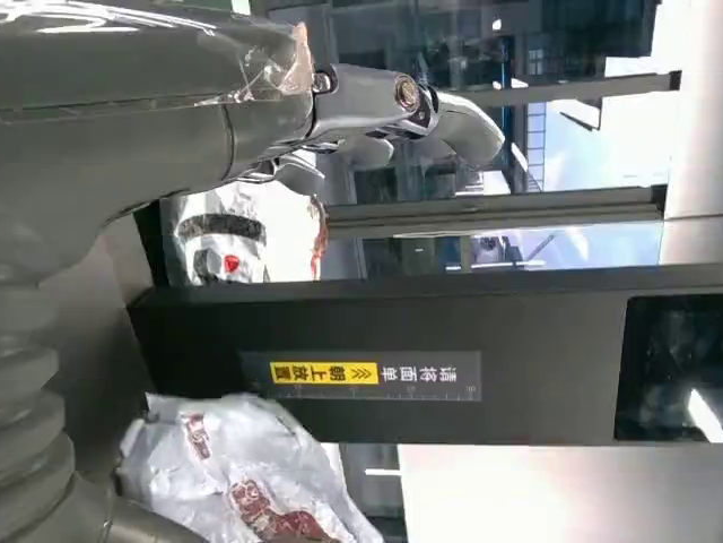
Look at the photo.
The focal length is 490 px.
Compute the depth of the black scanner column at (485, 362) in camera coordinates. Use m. 0.350 m.
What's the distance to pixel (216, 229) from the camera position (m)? 0.459 m.
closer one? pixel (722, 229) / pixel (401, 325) Pixel (401, 325).
